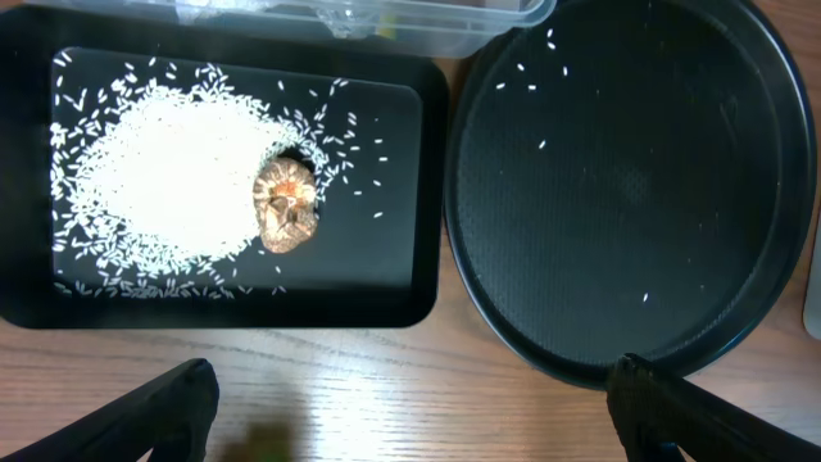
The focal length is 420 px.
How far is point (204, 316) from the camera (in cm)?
28.8
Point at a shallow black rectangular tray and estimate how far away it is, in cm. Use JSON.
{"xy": [361, 275], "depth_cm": 32.3}
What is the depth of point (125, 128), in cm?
27.8
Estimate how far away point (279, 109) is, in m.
0.30
